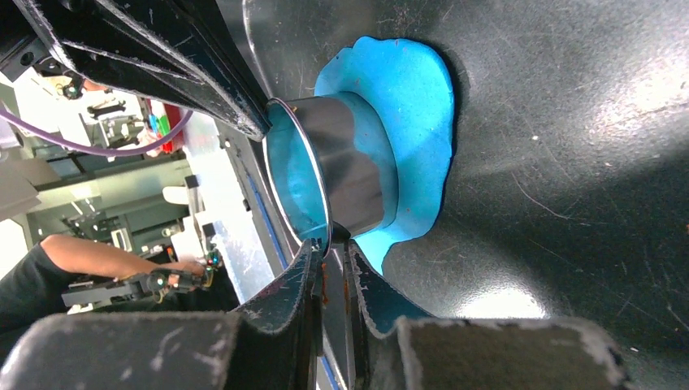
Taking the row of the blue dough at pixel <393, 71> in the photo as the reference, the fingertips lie below it.
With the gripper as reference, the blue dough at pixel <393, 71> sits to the right.
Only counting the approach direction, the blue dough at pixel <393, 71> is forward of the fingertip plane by 3 cm.
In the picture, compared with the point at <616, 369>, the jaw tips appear higher.
